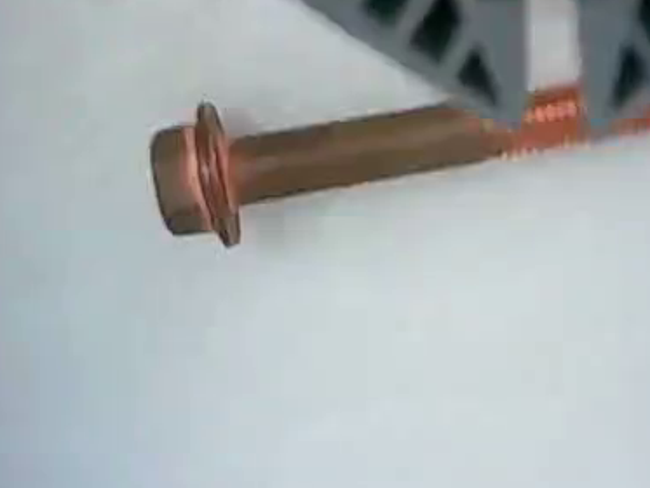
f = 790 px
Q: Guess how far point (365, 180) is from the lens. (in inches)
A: 10.4 inches.
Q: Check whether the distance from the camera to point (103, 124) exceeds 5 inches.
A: Yes.
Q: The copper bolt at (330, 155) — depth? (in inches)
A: 10.2 inches.
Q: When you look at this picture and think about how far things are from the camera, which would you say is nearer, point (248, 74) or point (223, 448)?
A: Point (223, 448).
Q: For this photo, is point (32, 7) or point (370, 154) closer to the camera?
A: Point (370, 154).
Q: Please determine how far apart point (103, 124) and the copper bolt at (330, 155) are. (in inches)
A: 3.8 inches.
